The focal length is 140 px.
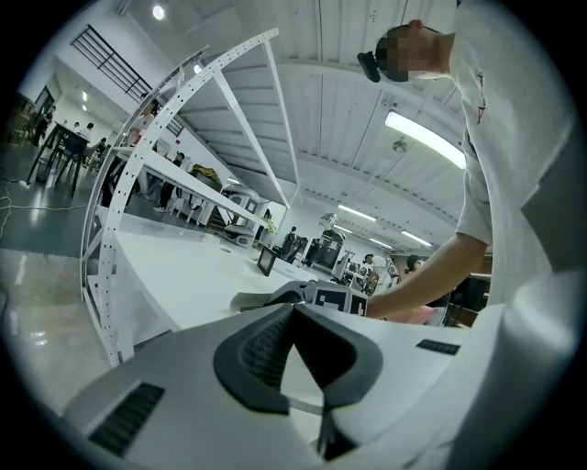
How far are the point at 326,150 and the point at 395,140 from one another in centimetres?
125.7

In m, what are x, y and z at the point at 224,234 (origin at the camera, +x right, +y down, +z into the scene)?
(-0.873, 0.015, 1.662)

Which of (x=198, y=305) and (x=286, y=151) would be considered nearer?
(x=198, y=305)

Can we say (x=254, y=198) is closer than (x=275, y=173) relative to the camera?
Yes

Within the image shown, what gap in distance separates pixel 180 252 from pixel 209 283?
0.617 ft

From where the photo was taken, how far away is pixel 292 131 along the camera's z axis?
7.150 ft

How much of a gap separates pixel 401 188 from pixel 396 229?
2.109 meters

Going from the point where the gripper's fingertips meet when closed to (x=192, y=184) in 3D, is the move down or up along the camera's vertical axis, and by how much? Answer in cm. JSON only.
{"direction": "up", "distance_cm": 25.8}

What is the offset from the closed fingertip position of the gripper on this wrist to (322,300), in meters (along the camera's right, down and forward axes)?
(0.035, 0.044, 0.075)

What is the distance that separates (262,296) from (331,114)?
2364 mm

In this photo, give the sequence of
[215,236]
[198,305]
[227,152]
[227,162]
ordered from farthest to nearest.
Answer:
[215,236], [227,162], [227,152], [198,305]

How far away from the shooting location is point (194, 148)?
332.8 cm

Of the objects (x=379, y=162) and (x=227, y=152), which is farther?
(x=379, y=162)

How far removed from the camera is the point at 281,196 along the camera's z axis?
1.648 meters

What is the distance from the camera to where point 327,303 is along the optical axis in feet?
0.577

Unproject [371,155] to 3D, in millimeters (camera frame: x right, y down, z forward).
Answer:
(1355, -1348, 2023)

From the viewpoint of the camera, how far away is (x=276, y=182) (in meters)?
1.309

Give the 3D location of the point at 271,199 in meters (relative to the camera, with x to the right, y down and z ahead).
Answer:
(-0.323, -0.504, 2.017)

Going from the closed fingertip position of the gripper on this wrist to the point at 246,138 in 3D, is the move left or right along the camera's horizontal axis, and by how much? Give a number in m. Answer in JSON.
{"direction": "left", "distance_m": 0.276}

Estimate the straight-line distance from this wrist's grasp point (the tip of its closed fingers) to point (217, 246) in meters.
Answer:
0.724

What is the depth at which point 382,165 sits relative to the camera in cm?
210.2

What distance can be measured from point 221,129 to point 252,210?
84.8cm

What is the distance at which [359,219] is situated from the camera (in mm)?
4197

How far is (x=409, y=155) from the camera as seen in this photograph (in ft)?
5.171

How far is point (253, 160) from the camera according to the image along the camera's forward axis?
101.3cm

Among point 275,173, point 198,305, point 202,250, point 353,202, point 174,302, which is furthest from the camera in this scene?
point 353,202

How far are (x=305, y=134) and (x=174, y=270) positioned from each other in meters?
2.758
